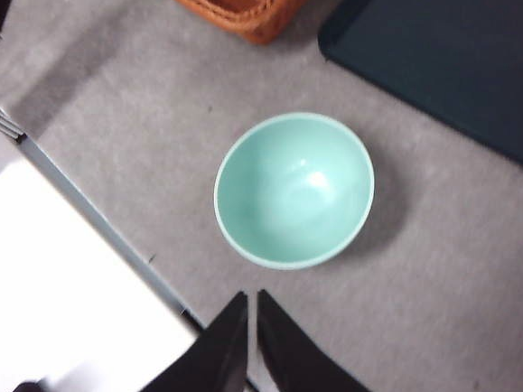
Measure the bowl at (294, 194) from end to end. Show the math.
Physical size ≈ 12.4 cm
Opposite edges: (214, 191), (373, 191)
Apparent size = 373 - 214 = 159 px
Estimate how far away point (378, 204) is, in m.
0.333
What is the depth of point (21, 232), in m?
0.437
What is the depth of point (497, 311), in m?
0.282
